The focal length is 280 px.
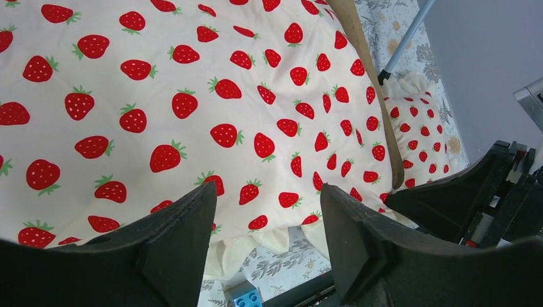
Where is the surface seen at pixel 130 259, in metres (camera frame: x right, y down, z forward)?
(-0.032, 0.023, 0.061)

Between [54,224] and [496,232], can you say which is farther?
[496,232]

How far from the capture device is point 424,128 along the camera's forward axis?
1.509 ft

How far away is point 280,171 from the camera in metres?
0.206

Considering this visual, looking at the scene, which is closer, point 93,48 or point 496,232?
point 93,48

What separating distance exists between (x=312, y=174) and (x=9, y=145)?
7.57 inches

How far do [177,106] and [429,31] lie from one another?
644 mm

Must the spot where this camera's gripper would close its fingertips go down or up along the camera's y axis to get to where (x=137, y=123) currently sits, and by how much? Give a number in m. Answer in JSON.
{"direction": "up", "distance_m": 0.039}

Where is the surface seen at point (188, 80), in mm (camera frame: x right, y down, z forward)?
(-55, -50, 181)

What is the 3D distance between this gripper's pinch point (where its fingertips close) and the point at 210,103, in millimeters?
74

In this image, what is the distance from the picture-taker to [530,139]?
1.749 feet

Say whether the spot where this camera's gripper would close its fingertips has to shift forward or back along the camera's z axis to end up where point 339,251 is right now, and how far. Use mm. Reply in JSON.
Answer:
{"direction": "back", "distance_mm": 40}

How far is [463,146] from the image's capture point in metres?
0.613

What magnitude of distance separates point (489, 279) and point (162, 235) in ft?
0.244

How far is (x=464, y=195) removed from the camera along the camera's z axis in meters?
0.244

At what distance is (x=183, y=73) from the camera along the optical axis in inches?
7.13

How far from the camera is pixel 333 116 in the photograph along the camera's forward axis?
0.246 metres

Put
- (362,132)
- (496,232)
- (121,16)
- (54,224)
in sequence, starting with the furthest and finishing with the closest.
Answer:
(362,132)
(496,232)
(121,16)
(54,224)

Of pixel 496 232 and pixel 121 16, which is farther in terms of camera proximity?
pixel 496 232

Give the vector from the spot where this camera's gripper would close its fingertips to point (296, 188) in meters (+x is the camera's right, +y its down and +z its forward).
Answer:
(0.021, 0.007, 0.069)

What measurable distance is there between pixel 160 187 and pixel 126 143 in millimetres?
33

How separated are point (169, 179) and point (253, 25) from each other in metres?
0.146

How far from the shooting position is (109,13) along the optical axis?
0.590 ft

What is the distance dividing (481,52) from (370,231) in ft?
2.207

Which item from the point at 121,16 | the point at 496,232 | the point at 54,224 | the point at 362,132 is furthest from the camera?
the point at 362,132

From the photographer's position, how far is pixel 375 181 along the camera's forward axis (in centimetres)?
29.6

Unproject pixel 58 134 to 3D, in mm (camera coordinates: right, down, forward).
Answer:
(-120, -12, 153)
